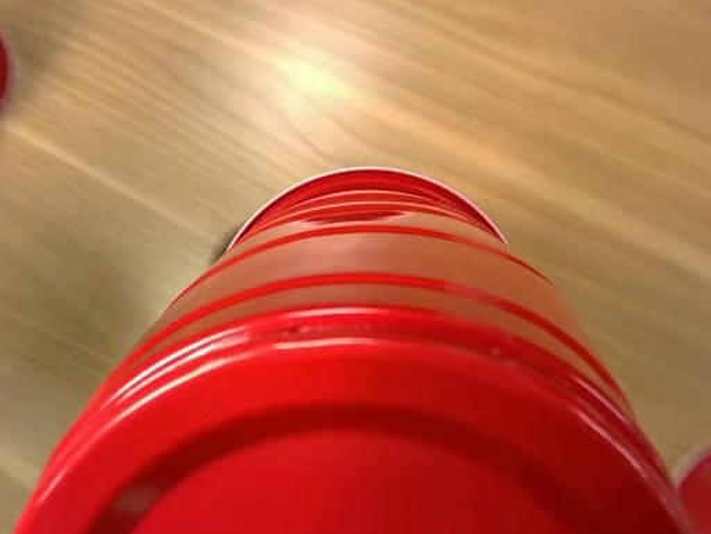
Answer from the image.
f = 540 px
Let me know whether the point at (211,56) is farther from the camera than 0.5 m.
nope
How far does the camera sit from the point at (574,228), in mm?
about 297 mm
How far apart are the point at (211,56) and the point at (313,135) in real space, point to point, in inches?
about 3.1 in
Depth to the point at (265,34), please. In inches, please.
about 12.6 in
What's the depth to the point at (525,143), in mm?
about 304 mm
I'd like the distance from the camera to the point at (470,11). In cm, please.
about 31.6 cm
